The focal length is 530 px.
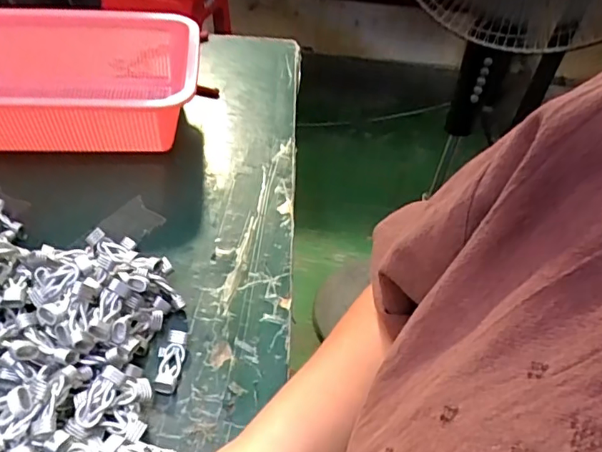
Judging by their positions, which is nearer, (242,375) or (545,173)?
(545,173)

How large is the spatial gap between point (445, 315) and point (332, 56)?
2.207 meters

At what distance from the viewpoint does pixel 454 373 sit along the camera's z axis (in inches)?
7.75

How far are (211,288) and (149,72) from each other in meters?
0.315

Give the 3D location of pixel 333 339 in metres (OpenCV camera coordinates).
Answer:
(0.020, 0.070, 0.324)

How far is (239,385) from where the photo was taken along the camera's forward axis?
0.354 m

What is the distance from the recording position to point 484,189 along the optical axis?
0.728ft

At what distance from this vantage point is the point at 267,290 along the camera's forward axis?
419mm

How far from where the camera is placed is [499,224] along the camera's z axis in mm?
207

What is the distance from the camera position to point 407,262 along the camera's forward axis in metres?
0.261

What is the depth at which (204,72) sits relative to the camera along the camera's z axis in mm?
686

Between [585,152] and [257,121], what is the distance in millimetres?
436

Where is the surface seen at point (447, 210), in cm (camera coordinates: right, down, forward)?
(6.4, -0.7, 23.7)

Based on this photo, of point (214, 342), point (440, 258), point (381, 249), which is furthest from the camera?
point (214, 342)

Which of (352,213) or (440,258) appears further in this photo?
(352,213)

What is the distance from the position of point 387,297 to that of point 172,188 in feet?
0.941

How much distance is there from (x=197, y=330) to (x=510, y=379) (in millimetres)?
251

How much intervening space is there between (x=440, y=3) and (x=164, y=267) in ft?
2.024

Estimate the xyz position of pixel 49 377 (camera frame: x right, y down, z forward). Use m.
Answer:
(-0.151, 0.091, 0.308)

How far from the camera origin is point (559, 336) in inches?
6.95

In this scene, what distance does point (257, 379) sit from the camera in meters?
0.360

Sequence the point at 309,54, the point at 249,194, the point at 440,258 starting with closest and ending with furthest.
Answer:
the point at 440,258, the point at 249,194, the point at 309,54

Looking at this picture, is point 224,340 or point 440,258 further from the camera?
point 224,340
